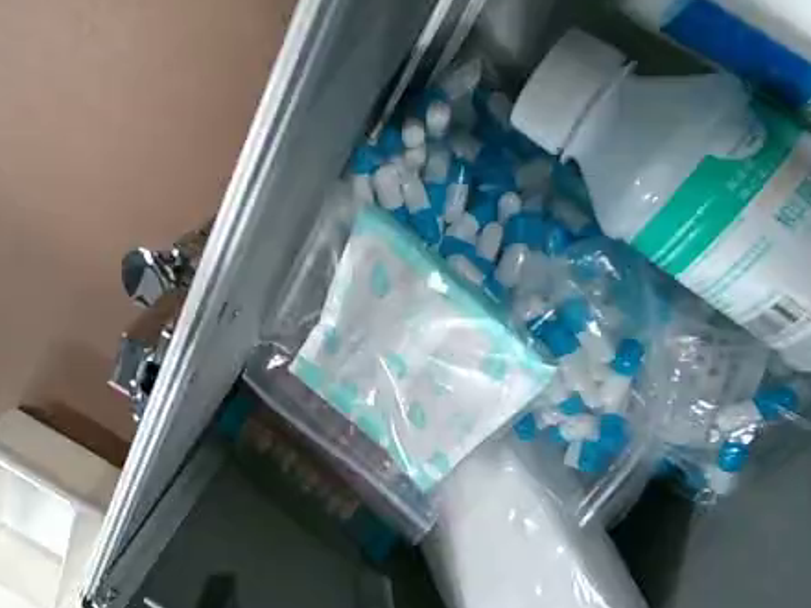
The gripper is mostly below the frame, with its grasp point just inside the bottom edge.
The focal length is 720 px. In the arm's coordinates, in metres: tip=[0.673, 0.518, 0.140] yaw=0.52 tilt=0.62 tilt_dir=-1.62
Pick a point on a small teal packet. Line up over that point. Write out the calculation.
Small teal packet: pixel (417, 345)
Where the gripper would land: (398, 400)
Offset right in the picture ≈ 0.004 m
Offset up in the picture ≈ 0.019 m
Picture right, in the arm's axes = (cos(yaw), sin(yaw)) = (cos(0.52), sin(0.52)) = (0.868, 0.497)
Picture up, in the arm's axes = (-sin(yaw), cos(yaw)) = (-0.497, 0.868)
Move = offset right × picture right + offset up × picture up = 0.004 × (0.868, 0.497) + 0.019 × (-0.497, 0.868) = (-0.006, 0.018) m
New position = tip + move = (0.673, 0.518) + (-0.006, 0.018) = (0.667, 0.536) m
Distance to move = √((-0.006)² + 0.018²) = 0.019 m
Lined up before moving (within 0.02 m)? 0.019 < 0.02, so yes
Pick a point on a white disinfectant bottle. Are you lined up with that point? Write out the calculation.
White disinfectant bottle: pixel (705, 188)
Where the gripper would land: (398, 400)
Offset right in the picture ≈ 0.066 m
Offset up in the picture ≈ 0.072 m
Picture right, in the arm's axes = (cos(yaw), sin(yaw)) = (cos(0.52), sin(0.52)) = (0.868, 0.497)
Picture up, in the arm's axes = (-sin(yaw), cos(yaw)) = (-0.497, 0.868)
Move = offset right × picture right + offset up × picture up = 0.066 × (0.868, 0.497) + 0.072 × (-0.497, 0.868) = (0.022, 0.095) m
New position = tip + move = (0.673, 0.518) + (0.022, 0.095) = (0.695, 0.613) m
Distance to move = √(0.022² + 0.095²) = 0.098 m
Lined up (within 0.02 m)? 0.098 ≥ 0.02, so no
